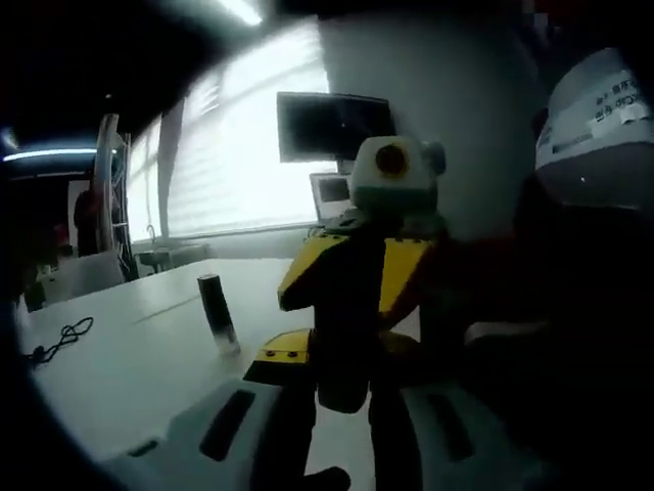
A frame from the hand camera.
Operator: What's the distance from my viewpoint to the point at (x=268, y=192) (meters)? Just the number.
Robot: 1.403
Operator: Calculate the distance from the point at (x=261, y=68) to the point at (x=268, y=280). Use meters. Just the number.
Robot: 1.692
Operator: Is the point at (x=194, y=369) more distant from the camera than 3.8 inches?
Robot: yes
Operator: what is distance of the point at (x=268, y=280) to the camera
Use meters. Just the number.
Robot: 0.660
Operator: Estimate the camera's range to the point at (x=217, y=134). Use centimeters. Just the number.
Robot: 150.3
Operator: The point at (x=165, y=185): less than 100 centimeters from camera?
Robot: no
